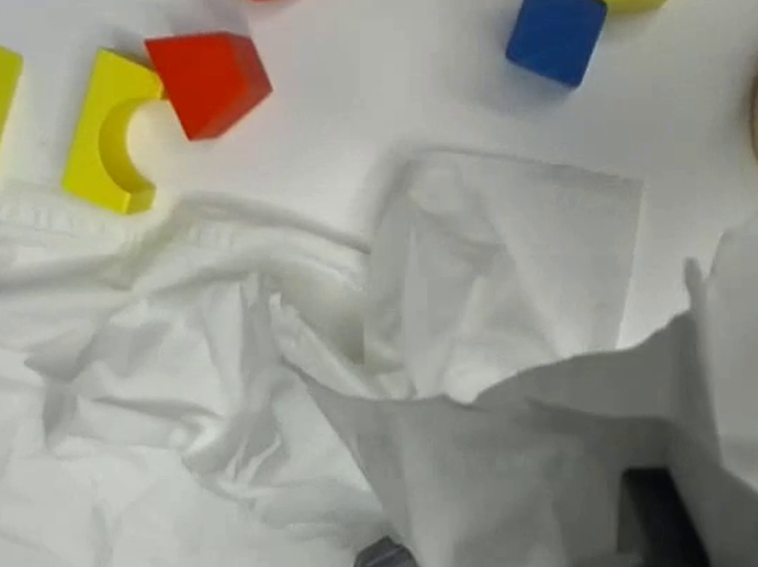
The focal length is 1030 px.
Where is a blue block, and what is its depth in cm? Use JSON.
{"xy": [556, 32], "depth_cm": 37.8}
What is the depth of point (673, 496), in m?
0.16
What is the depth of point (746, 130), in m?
0.44
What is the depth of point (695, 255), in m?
0.46
